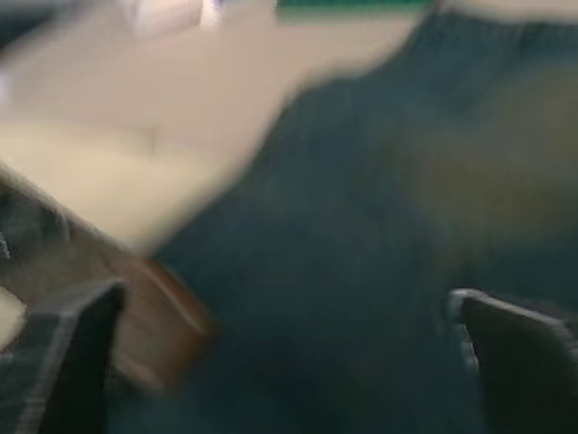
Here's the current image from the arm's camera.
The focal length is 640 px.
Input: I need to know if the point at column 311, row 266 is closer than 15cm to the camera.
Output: No.
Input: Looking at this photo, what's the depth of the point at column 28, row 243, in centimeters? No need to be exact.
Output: 20cm.
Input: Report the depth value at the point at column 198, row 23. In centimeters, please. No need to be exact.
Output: 61cm.
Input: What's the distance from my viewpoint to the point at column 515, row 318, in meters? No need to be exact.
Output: 0.09m.
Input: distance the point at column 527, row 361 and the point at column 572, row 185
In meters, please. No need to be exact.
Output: 0.22m.
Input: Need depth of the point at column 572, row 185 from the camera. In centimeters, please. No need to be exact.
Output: 28cm.
